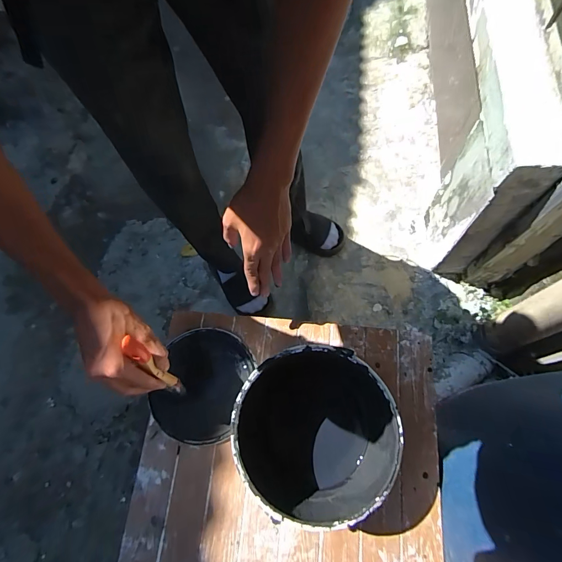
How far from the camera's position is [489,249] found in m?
0.86

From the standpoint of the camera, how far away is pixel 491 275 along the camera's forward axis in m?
0.94

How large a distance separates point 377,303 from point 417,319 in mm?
122

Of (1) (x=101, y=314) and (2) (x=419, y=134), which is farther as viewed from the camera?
(2) (x=419, y=134)

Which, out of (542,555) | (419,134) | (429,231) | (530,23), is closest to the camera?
(542,555)

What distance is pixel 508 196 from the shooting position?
67.8cm

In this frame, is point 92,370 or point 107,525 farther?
point 107,525

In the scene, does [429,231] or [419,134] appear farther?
[419,134]

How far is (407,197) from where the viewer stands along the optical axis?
1.16 meters

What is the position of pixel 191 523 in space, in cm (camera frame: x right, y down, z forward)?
(-13.0, 35.4, 50.1)

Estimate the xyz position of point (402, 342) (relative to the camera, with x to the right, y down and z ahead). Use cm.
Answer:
(20.6, 10.4, 58.3)

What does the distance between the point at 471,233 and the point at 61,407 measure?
3.994ft

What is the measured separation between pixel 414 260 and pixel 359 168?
396 mm

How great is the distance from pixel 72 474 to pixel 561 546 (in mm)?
1089

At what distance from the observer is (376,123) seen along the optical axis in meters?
1.28

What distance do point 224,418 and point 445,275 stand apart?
31.93 inches

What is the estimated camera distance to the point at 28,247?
1.120 feet

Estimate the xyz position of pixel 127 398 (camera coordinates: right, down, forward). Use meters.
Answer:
(-0.452, 0.348, 1.012)

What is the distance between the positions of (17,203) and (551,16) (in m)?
0.94

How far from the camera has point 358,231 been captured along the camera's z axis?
1.14 m

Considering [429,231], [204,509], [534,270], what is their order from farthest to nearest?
[429,231] → [534,270] → [204,509]

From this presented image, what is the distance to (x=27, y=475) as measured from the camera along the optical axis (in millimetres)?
956

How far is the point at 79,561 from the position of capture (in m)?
0.86
